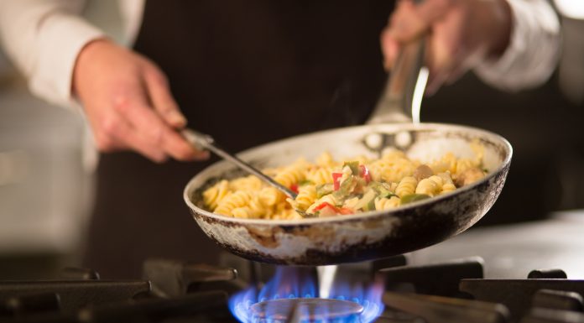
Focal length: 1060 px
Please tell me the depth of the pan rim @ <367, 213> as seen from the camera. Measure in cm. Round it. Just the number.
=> 84
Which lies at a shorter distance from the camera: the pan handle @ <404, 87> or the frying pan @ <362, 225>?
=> frying pan
